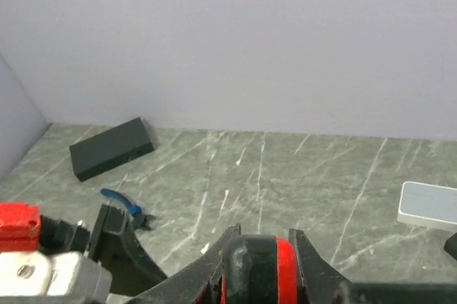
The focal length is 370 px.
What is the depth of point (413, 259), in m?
0.533
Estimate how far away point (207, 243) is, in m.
0.597
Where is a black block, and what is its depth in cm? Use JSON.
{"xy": [113, 148], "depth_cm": 74.6}
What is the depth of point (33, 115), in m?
0.856
